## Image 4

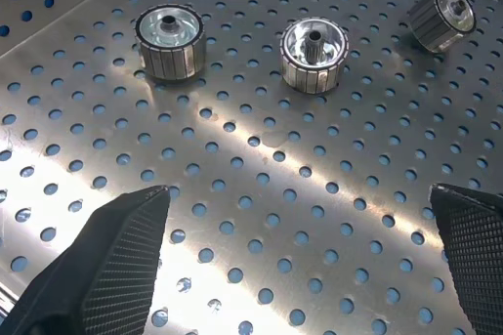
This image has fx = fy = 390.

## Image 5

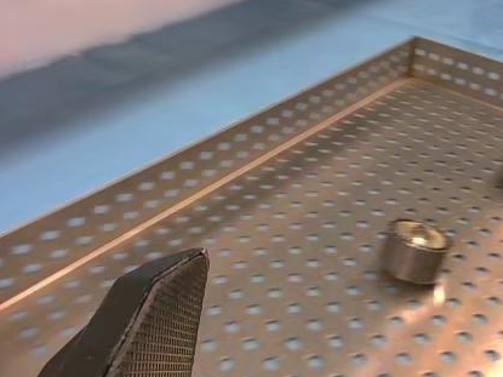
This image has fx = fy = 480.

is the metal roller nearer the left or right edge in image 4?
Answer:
left
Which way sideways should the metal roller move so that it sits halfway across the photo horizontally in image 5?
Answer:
left
